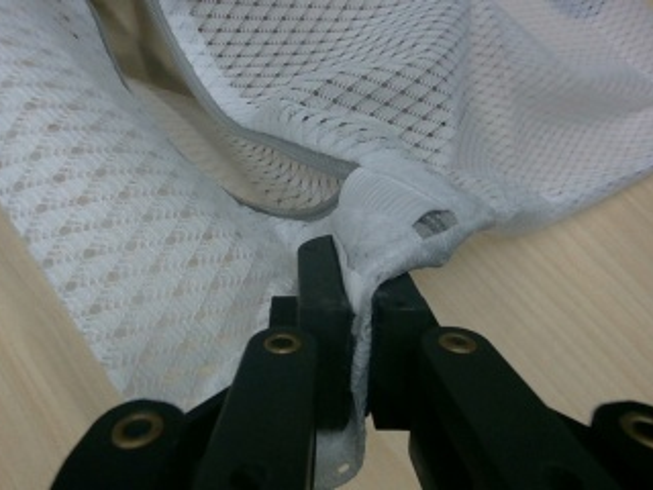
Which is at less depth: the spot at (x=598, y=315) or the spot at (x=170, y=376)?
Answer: The spot at (x=170, y=376)
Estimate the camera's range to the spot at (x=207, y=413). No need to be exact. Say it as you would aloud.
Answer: Seven centimetres
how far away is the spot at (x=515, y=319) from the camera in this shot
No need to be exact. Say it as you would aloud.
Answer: Twenty-eight centimetres
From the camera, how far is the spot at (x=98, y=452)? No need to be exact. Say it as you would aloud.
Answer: Five centimetres
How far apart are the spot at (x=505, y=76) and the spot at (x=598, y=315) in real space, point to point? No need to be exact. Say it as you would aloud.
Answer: Seventeen centimetres
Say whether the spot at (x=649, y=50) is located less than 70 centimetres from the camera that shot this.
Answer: Yes
